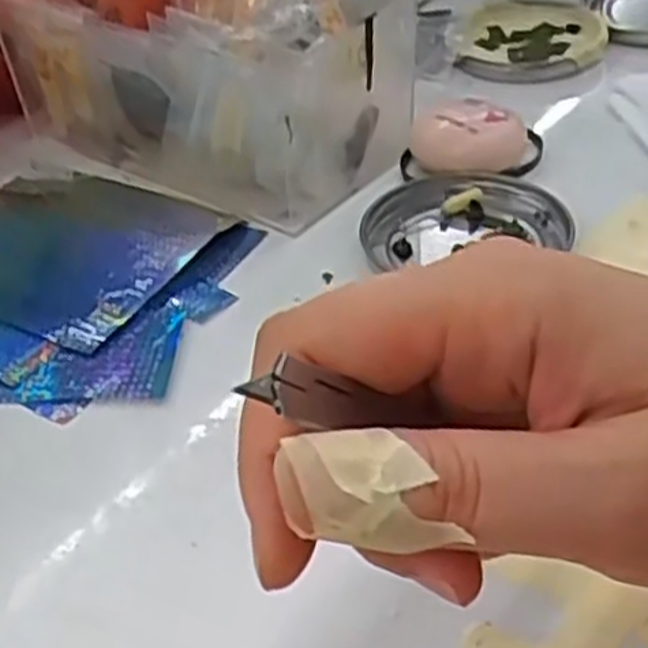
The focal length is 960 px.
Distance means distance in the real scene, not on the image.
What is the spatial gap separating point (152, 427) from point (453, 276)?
167 mm

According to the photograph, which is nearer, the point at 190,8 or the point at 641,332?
the point at 641,332

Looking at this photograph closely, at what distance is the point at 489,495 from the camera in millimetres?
153

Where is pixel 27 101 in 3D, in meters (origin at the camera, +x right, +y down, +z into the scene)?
(-0.143, -0.107, 0.470)

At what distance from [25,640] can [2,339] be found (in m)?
0.130

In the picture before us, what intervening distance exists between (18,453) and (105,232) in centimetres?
12.5

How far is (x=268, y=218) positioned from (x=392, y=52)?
0.287ft

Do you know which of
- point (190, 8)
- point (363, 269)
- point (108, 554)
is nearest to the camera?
point (108, 554)

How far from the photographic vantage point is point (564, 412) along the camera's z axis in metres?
0.168

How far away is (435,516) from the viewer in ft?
0.503

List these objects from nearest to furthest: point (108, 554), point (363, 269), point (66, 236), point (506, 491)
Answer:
point (506, 491) → point (108, 554) → point (363, 269) → point (66, 236)

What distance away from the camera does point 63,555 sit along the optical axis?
272 mm

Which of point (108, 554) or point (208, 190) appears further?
point (208, 190)

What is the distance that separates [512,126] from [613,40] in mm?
133

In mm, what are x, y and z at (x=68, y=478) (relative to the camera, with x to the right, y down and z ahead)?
(-80, 48, 297)

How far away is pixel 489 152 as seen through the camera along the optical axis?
1.339 ft

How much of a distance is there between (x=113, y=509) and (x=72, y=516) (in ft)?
0.042

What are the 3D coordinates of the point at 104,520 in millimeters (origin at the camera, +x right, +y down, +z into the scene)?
(-65, 58, 279)

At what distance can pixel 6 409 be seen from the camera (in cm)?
32.3

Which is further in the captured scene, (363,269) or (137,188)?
(137,188)

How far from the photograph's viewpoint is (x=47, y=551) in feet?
0.901

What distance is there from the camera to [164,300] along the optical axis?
0.362 metres

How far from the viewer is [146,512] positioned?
10.98 inches
